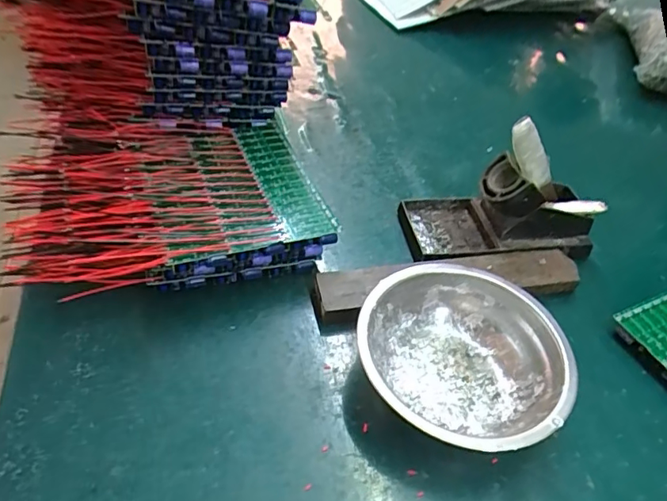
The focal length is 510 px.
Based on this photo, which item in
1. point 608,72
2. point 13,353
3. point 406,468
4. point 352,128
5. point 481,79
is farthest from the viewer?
point 608,72

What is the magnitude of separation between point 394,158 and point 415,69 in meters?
0.205

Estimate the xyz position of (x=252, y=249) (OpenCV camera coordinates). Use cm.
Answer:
(-5.5, -0.1, 34.5)

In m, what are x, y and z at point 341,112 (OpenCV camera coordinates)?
(0.009, -0.151, 0.555)

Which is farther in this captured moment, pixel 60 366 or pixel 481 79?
pixel 481 79

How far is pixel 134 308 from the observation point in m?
0.351

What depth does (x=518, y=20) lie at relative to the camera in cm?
83.7

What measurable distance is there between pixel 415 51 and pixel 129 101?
0.413 metres

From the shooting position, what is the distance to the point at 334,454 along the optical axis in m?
0.291

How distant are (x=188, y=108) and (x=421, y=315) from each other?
0.875ft

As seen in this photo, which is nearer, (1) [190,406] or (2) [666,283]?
(1) [190,406]

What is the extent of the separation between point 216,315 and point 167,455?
0.098 metres

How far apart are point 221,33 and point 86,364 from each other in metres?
0.260

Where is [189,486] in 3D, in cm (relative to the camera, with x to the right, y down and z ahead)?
(-7.7, 12.6, 27.2)

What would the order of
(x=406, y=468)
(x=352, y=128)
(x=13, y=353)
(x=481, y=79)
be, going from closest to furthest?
(x=406, y=468) → (x=13, y=353) → (x=352, y=128) → (x=481, y=79)

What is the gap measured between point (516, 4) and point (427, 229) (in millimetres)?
569

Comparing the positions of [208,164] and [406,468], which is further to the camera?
[208,164]

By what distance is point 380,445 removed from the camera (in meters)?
0.298

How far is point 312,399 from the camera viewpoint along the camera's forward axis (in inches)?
12.40

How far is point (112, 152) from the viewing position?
1.246 ft

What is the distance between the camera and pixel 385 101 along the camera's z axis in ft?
1.928

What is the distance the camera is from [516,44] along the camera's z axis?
88.0cm

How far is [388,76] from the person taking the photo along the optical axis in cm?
62.3
